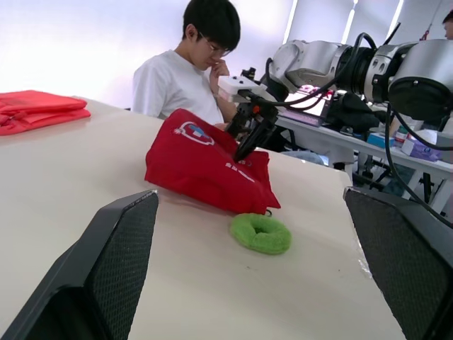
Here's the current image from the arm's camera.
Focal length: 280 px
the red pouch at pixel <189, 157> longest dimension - 7.1 inches
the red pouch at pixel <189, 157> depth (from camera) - 14.6 inches
